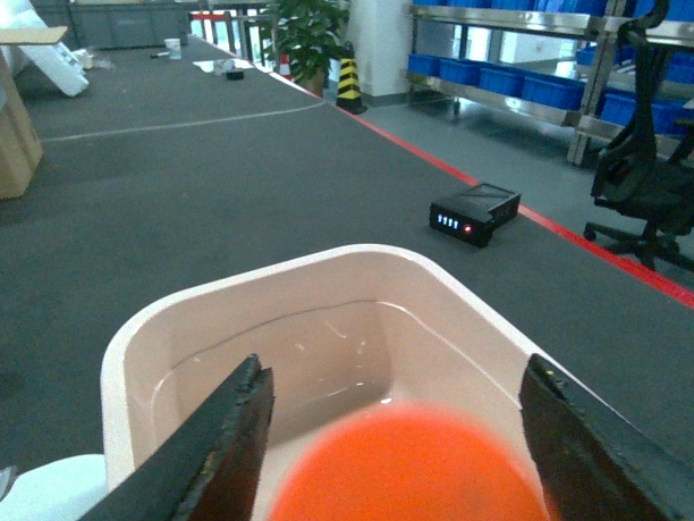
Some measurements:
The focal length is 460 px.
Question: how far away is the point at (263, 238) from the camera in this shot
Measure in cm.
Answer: 70.1 cm

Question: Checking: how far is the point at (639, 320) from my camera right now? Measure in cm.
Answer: 51.7 cm

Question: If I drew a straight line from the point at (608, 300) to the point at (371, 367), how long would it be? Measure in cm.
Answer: 33.9 cm

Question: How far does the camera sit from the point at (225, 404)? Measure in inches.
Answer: 3.1 in

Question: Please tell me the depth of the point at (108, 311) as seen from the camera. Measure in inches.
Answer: 21.5 in

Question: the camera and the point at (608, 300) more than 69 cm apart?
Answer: no

